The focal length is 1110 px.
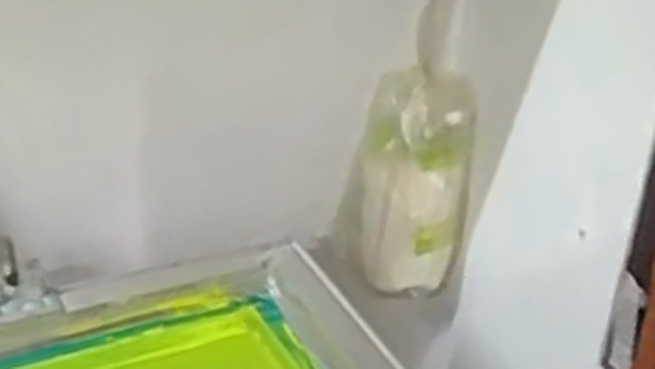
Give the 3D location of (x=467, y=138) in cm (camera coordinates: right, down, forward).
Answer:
(13.8, -4.5, 108.8)

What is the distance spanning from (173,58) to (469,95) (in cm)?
28.1

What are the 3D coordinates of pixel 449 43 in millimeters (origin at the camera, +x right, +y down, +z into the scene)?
(119, -136, 1080)

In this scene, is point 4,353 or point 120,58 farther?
point 120,58

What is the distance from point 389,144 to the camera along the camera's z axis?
108.5cm

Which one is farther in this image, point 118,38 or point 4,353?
point 118,38

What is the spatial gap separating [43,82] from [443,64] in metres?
0.370

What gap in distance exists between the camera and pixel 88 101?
1.016m

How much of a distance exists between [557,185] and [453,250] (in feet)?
0.598

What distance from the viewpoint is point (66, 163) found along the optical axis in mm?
1016

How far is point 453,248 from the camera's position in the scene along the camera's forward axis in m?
1.142

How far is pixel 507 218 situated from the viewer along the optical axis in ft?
3.525

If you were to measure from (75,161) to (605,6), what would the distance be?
0.485 m

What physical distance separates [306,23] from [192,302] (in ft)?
1.005

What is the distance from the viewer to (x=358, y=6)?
1.067 metres

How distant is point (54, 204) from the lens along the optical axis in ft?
3.348

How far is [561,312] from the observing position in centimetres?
101.7

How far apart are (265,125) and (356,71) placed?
10.4 cm

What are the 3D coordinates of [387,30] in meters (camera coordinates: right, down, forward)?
(0.059, -0.148, 1.081)

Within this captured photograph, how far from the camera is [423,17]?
1055mm

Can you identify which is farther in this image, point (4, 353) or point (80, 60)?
point (80, 60)
